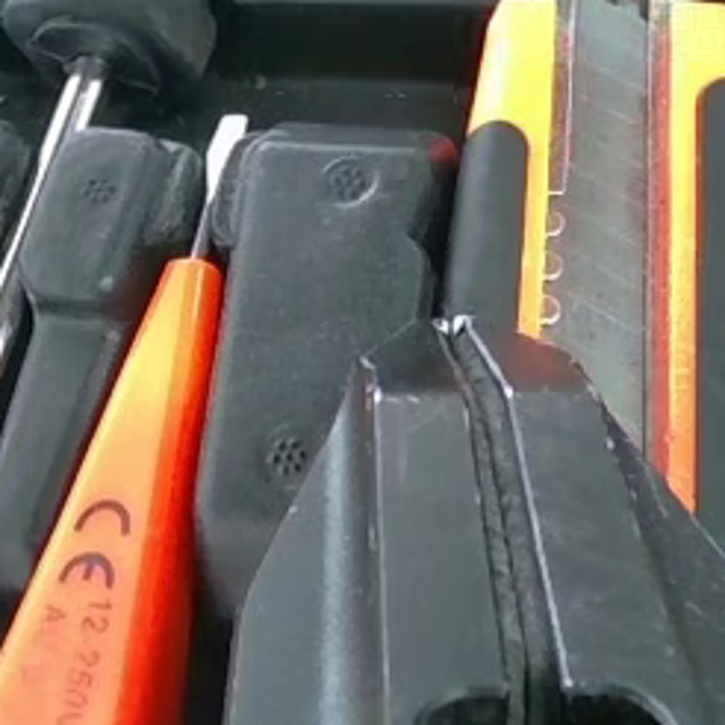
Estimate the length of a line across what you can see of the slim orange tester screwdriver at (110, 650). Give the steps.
True size ≈ 1.6 cm
Edges: (12, 621), (187, 674)
Size in pixels = sqrt((187 - 12)^2 + (674 - 621)^2) = 183 px
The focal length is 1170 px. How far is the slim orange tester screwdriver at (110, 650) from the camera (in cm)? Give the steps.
Depth = focal length * true size / size in pixels = 1170 * 1.6 / 183 = 10.2 cm
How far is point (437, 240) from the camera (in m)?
0.115
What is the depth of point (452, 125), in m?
0.135
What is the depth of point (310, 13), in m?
0.137
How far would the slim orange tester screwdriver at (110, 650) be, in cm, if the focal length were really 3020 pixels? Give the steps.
Depth = focal length * true size / size in pixels = 3020 * 1.6 / 183 = 26.4 cm
